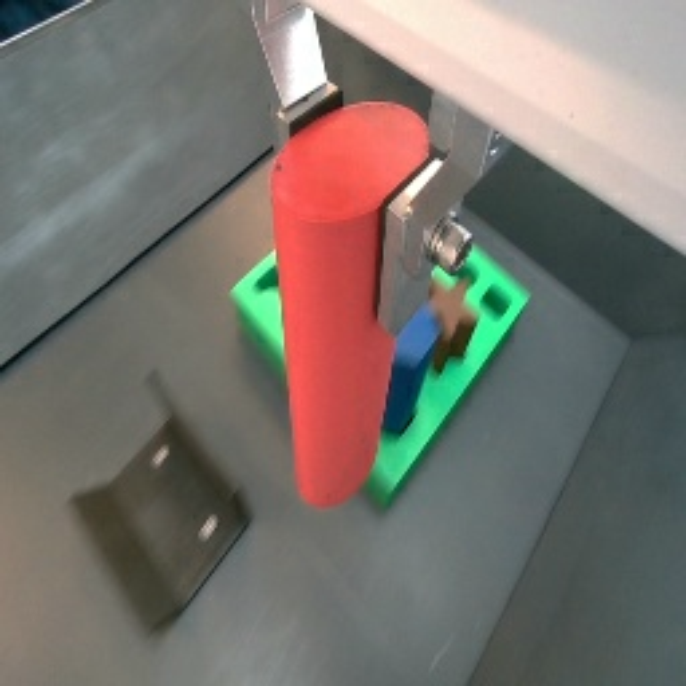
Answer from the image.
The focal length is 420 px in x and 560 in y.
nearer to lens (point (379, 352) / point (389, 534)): point (379, 352)
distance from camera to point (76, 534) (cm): 38.8
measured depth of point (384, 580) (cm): 38.0
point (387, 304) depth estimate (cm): 12.9
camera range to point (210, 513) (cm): 39.3
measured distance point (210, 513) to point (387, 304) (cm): 32.3
